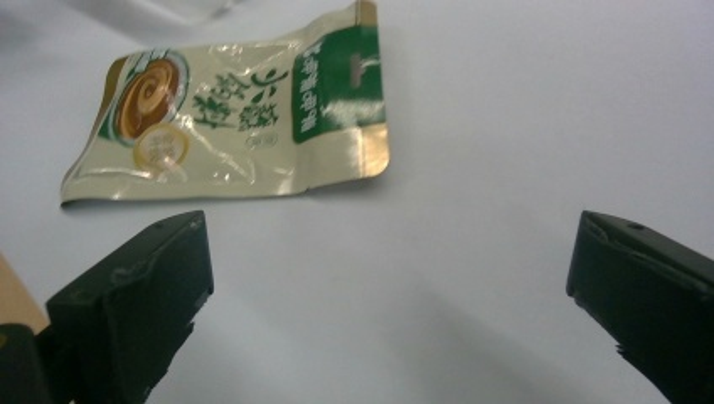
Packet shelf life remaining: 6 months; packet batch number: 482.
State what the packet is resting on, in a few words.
On a white surface
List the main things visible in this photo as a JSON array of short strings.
["packet with Chinese characters", "left gripper finger", "right gripper finger", "white surface", "tan object at left edge"]
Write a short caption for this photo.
Open gripper near a green and cream packet
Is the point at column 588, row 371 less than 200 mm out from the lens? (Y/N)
Y
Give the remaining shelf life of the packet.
The packet has 6 months of shelf life remaining.
